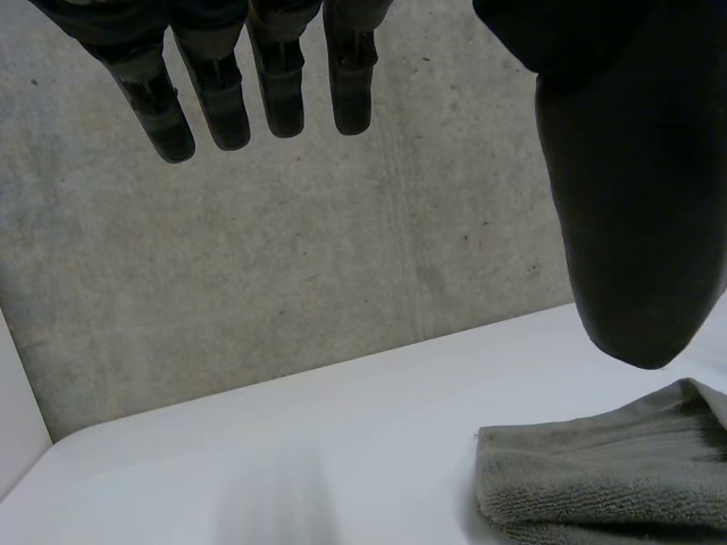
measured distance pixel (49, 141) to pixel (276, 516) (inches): 21
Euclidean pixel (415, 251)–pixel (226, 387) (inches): 14
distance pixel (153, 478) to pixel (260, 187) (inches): 15
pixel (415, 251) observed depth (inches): 28
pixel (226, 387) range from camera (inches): 27
